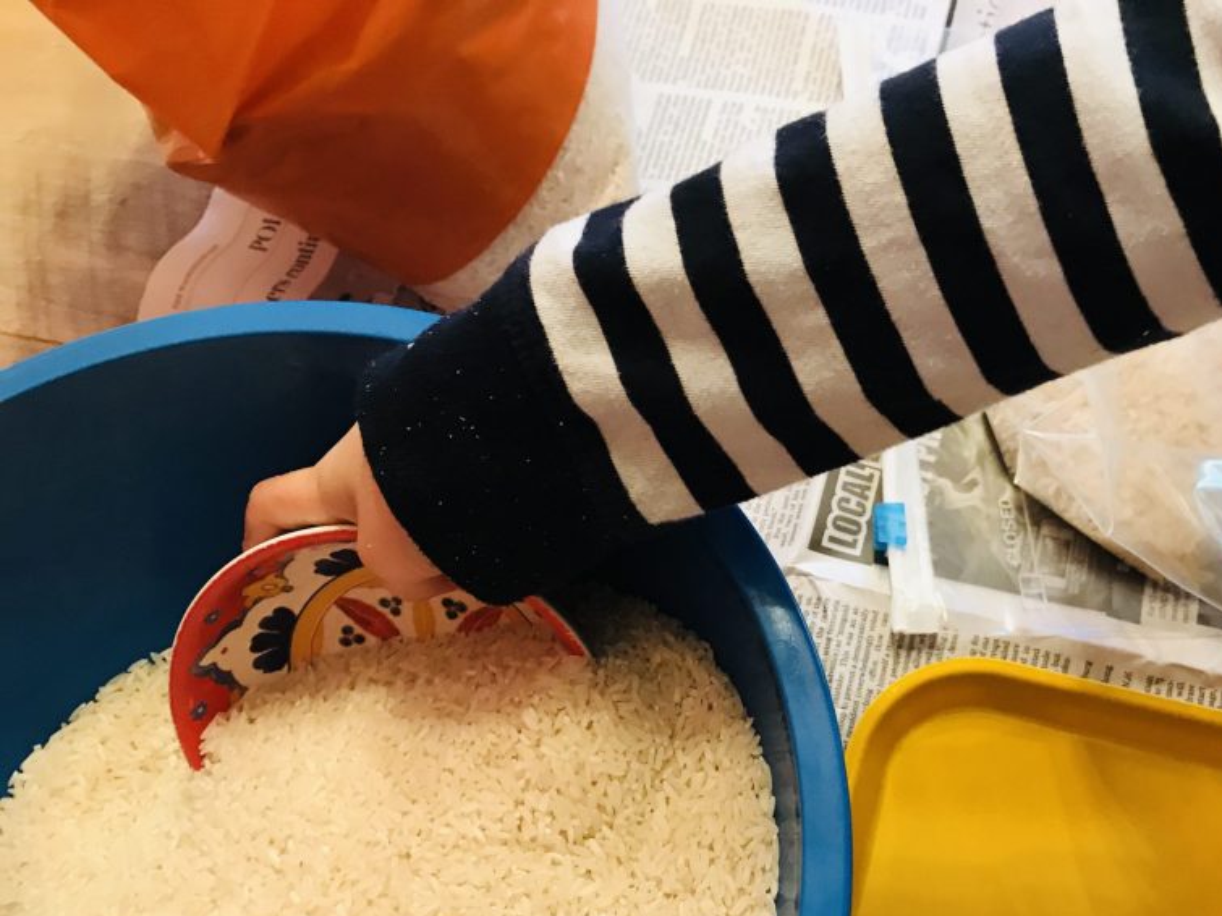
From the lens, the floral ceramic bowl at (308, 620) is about 638mm away.
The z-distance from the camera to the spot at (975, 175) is 495mm.
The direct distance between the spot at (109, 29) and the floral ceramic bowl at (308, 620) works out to 200mm.
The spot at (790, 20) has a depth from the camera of 839mm.
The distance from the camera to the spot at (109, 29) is 592mm.
